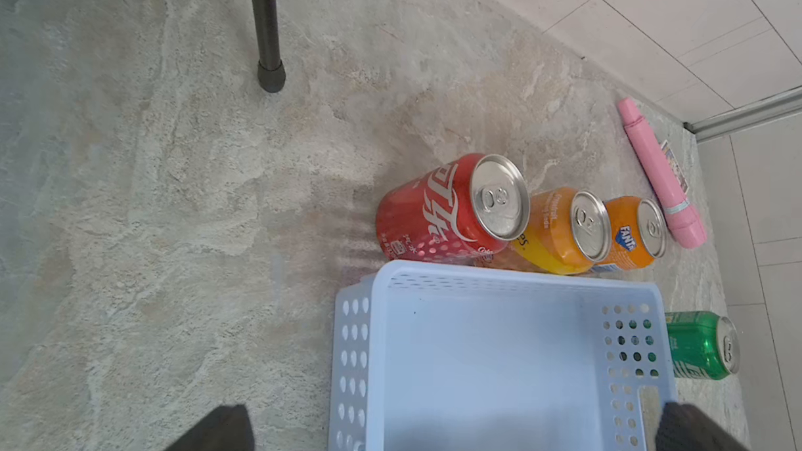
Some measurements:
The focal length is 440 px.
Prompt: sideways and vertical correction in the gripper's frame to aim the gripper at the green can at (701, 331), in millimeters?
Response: right 245, down 248

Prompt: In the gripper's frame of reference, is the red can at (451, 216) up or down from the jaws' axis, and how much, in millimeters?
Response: down 61

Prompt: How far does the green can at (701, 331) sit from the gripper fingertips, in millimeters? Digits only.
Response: 436

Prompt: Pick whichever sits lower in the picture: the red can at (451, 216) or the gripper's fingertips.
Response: the gripper's fingertips

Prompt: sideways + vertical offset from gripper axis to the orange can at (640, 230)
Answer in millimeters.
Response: right 160, down 130

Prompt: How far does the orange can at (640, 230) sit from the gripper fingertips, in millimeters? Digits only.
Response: 330

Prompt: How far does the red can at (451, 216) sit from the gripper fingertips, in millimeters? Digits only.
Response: 180

